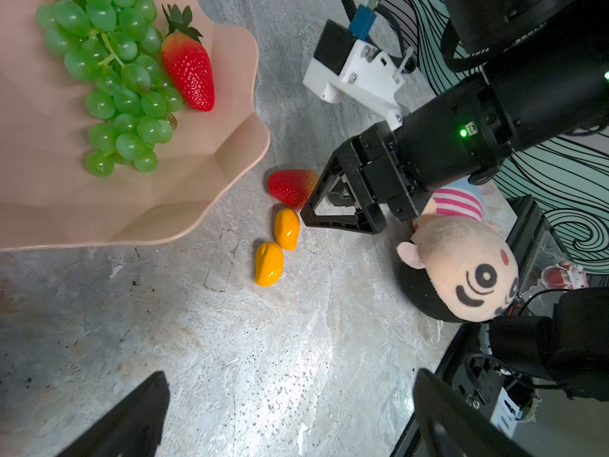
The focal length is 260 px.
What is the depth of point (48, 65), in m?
0.21
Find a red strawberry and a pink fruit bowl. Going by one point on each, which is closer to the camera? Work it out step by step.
Red strawberry: pixel (184, 54), depth ≈ 20.8 cm
Pink fruit bowl: pixel (16, 195), depth ≈ 16.5 cm
Depths: 16.5 < 20.8
Answer: pink fruit bowl
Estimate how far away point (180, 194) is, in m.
0.20
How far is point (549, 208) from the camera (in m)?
0.48
